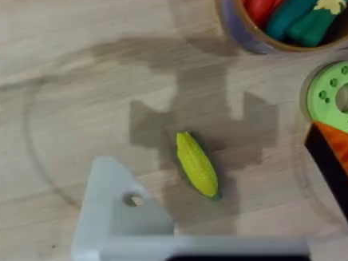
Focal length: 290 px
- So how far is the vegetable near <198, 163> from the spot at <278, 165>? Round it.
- 11 cm
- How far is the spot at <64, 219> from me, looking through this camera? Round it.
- 36 cm
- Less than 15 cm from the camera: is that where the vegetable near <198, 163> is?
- no
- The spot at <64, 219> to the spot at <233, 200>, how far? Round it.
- 22 cm
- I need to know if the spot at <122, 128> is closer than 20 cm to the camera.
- no
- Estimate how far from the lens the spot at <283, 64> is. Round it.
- 38 cm
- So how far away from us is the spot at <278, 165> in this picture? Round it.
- 38 cm
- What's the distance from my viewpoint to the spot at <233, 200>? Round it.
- 37 cm
